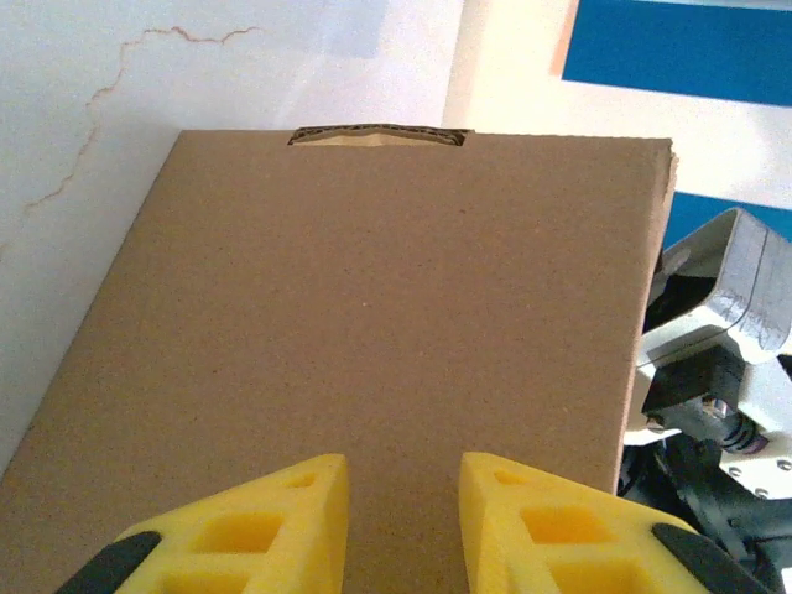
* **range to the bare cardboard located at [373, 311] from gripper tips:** 0.052 m
